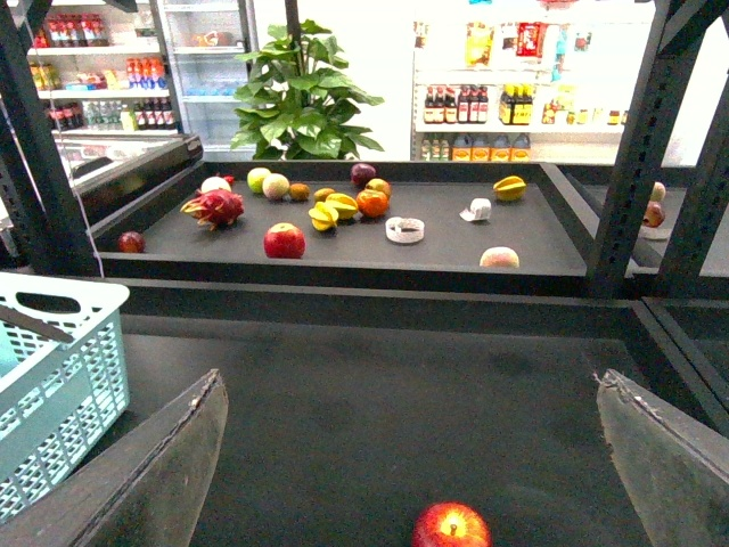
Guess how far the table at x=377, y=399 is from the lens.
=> approx. 68.7 cm
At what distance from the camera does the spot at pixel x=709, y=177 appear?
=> approx. 70.7 cm
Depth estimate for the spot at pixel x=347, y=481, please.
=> approx. 57.0 cm
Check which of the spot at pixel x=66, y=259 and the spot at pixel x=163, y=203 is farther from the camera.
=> the spot at pixel x=163, y=203
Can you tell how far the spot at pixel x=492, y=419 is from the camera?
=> approx. 64.7 cm
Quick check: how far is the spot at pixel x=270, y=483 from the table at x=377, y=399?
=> approx. 19.7 cm
